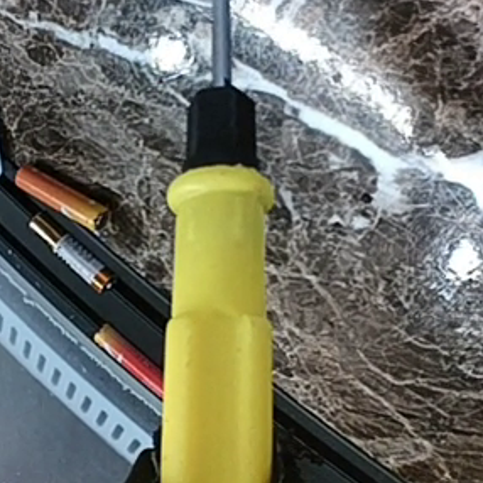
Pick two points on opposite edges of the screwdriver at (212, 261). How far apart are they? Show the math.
Actual size ≈ 1.4 cm
Edge pixels: (174, 261), (263, 263)
Size in the image = sqrt((263 - 174)^2 + (263 - 261)^2) = 89 px
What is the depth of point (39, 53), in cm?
20.0
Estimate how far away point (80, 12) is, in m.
0.183
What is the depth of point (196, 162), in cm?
9.8
